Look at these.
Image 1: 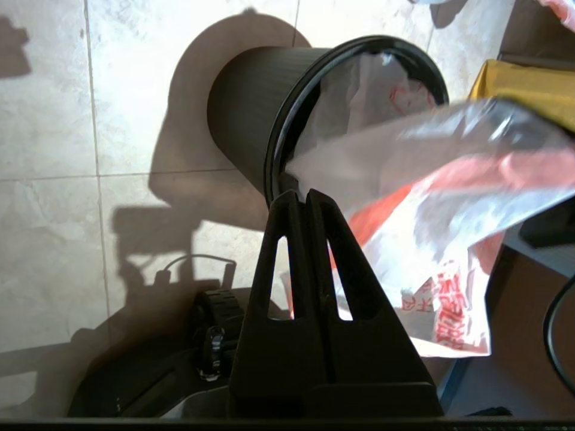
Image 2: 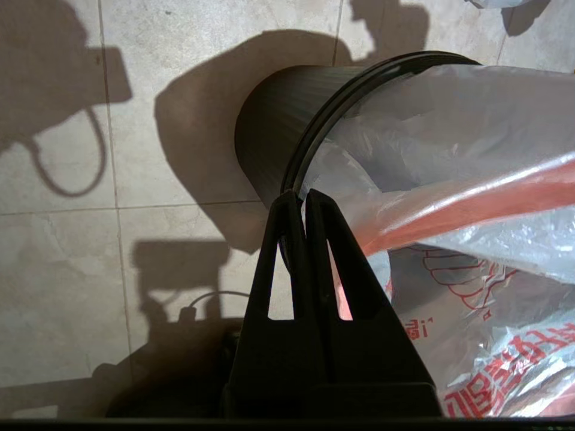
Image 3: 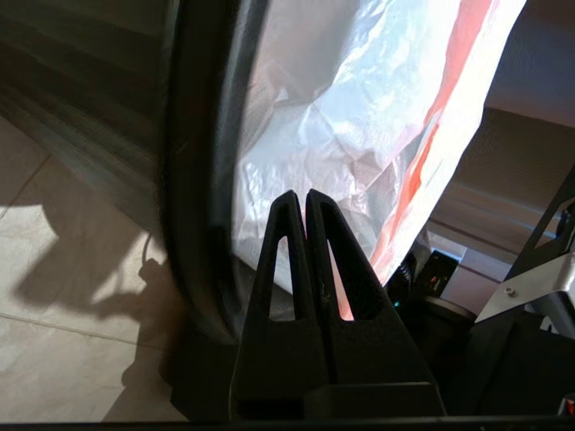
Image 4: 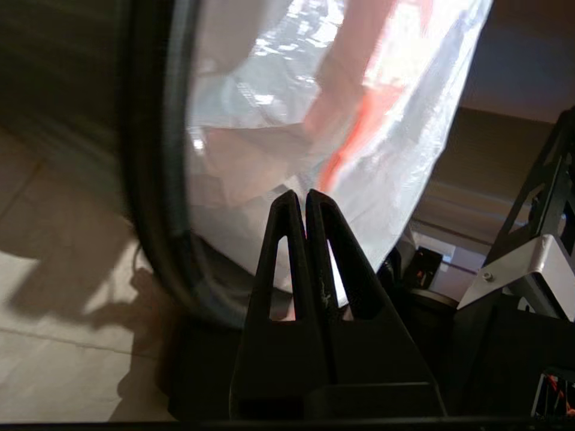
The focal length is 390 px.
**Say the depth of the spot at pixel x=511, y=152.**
Approximately 120.5 cm.

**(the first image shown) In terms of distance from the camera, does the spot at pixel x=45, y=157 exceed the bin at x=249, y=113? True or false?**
True.

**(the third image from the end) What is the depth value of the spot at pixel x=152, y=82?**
Approximately 48.4 cm.

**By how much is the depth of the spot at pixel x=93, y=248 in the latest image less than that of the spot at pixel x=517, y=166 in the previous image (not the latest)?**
78.1 cm.

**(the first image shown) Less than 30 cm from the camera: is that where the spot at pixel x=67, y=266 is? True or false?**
False.

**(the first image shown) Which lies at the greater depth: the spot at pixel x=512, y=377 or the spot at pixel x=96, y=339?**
The spot at pixel x=512, y=377.

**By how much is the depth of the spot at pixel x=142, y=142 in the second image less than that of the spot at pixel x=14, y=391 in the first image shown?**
12.5 cm.

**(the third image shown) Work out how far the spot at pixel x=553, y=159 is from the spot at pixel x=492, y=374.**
Approximately 99.3 cm.

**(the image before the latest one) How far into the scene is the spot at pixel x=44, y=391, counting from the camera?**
Approximately 41.1 cm.

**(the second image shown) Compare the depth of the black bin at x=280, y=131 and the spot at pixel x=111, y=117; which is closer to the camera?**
The black bin at x=280, y=131.

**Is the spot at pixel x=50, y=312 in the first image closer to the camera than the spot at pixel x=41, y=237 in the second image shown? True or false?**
False.

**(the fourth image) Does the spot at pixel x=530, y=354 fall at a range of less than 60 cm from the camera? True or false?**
True.

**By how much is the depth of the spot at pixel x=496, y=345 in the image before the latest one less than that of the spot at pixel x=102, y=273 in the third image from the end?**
16.1 cm.

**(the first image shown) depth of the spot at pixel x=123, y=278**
Approximately 64.7 cm.

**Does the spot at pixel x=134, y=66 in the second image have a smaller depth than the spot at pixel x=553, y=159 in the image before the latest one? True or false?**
True.

